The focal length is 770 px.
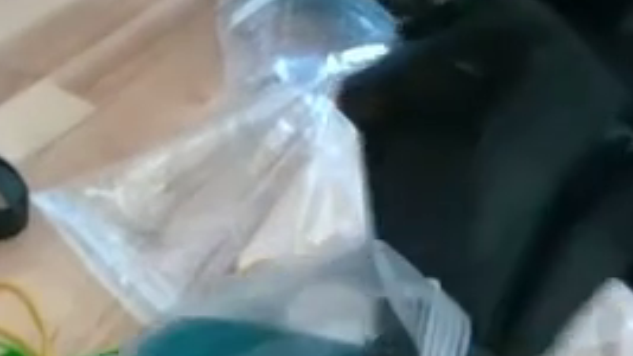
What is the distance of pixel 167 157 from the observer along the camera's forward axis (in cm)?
48.0

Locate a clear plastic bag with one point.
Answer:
[257,160]

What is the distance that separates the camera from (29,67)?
1.664ft

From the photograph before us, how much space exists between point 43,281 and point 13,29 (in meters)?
0.223

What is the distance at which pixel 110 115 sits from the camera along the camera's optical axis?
1.632ft

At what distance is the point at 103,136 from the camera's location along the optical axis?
47.9 cm

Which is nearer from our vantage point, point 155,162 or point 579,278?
point 579,278

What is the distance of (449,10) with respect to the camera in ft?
0.492

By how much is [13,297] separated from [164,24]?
11.34 inches

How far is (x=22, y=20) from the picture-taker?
1.793 feet

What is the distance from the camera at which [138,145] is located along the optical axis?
0.484 metres

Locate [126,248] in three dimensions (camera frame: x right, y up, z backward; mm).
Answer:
(-103, -38, -417)

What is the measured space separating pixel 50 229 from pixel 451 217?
319 millimetres

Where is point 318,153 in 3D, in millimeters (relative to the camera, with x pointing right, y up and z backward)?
(2, 16, -528)

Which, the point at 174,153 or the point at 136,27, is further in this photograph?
the point at 136,27

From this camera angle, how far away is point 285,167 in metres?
0.508

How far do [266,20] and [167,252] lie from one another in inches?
10.14

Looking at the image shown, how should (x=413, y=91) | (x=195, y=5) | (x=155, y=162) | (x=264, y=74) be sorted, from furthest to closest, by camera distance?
(x=195, y=5) → (x=264, y=74) → (x=155, y=162) → (x=413, y=91)
